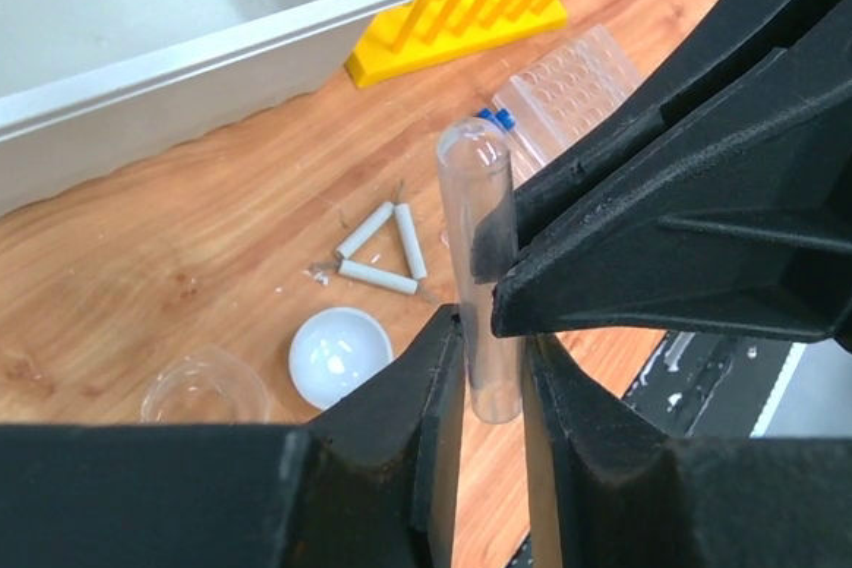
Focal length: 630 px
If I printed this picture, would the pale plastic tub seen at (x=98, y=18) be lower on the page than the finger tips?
no
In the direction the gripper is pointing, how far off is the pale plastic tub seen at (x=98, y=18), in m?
0.286
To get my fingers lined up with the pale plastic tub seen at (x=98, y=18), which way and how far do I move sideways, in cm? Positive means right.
-26.2
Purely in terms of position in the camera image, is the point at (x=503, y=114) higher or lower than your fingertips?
higher
